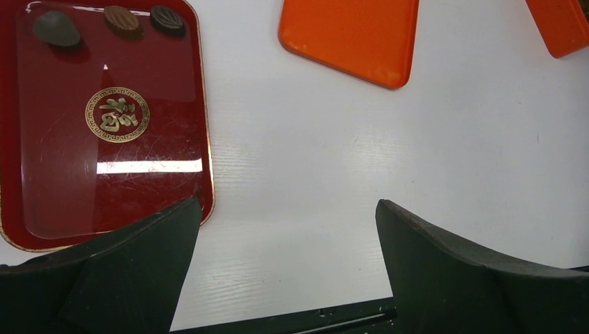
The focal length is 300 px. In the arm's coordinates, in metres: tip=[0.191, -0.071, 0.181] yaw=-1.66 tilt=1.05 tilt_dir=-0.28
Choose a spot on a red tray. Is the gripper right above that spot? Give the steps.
Red tray: pixel (91, 177)
Spot straight below the gripper: (240, 206)
Gap right in the image ≈ -0.139 m
Gap up in the image ≈ 0.024 m
Image right, in the arm's axes = (cos(yaw), sin(yaw)) = (cos(-1.66), sin(-1.66)) = (-0.089, -0.996)
Image up, in the arm's axes = (-sin(yaw), cos(yaw)) = (0.996, -0.089)
Move = gap right * image right + gap up * image up = -0.139 * (-0.089, -0.996) + 0.024 * (0.996, -0.089) = (0.036, 0.136) m
Goal = tip + move = (0.191, -0.071) + (0.036, 0.136) = (0.227, 0.065) m
Distance to move = sqrt(0.036^2 + 0.136^2) = 0.141 m
Lined up (within 0.02 m)? 0.141 >= 0.02, so no
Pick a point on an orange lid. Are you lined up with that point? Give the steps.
Orange lid: pixel (352, 35)
Spot straight below the gripper: (240, 206)
Gap right in the image ≈ 0.136 m
Gap up in the image ≈ 0.222 m
Image right, in the arm's axes = (cos(yaw), sin(yaw)) = (cos(-1.66), sin(-1.66)) = (-0.089, -0.996)
Image up, in the arm's axes = (-sin(yaw), cos(yaw)) = (0.996, -0.089)
Move = gap right * image right + gap up * image up = 0.136 * (-0.089, -0.996) + 0.222 * (0.996, -0.089) = (0.209, -0.155) m
Goal = tip + move = (0.191, -0.071) + (0.209, -0.155) = (0.400, -0.226) m
Distance to move = sqrt(0.209^2 + (-0.155)^2) = 0.260 m
Lined up (within 0.02 m)? 0.260 >= 0.02, so no
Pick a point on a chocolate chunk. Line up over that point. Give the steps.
Chocolate chunk: pixel (166, 20)
Spot straight below the gripper: (240, 206)
Gap right in the image ≈ -0.083 m
Gap up in the image ≈ 0.185 m
Image right, in the arm's axes = (cos(yaw), sin(yaw)) = (cos(-1.66), sin(-1.66)) = (-0.089, -0.996)
Image up, in the arm's axes = (-sin(yaw), cos(yaw)) = (0.996, -0.089)
Move = gap right * image right + gap up * image up = -0.083 * (-0.089, -0.996) + 0.185 * (0.996, -0.089) = (0.192, 0.066) m
Goal = tip + move = (0.191, -0.071) + (0.192, 0.066) = (0.383, -0.005) m
Distance to move = sqrt(0.192^2 + 0.066^2) = 0.203 m
Lined up before the move (within 0.02 m)? 0.203 >= 0.02, so no
